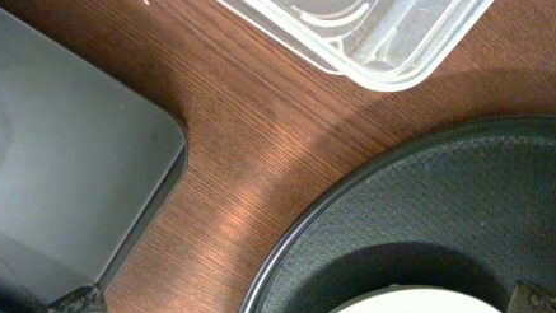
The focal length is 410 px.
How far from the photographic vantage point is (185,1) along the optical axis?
0.777ft

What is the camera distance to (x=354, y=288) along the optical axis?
273 mm

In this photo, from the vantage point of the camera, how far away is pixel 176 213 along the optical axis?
0.264m

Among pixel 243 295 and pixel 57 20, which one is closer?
pixel 57 20

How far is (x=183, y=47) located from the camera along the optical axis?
242 mm

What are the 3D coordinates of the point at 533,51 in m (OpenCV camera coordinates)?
(0.159, -0.065, 0.244)

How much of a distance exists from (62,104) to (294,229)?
15.2cm

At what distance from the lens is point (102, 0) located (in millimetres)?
237

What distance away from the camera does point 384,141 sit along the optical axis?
0.256 m

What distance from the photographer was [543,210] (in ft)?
0.860

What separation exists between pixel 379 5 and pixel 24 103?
8.29 inches

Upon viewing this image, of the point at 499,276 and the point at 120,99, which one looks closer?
the point at 120,99

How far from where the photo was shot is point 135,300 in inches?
10.88

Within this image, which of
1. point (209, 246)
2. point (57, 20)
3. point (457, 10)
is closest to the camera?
point (457, 10)

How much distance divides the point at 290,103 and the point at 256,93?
21mm

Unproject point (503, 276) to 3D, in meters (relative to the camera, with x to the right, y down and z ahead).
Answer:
(0.156, 0.083, 0.272)

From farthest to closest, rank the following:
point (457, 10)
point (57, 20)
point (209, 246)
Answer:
point (209, 246) > point (57, 20) > point (457, 10)

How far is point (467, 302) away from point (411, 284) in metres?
0.037

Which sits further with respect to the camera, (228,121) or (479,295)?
(479,295)

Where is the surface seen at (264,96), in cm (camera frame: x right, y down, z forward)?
(-0.8, -3.6, 24.9)

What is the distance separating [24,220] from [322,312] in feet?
0.640

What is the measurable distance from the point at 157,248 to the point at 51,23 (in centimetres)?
14.4

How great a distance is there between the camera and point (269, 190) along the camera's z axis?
26.1 centimetres
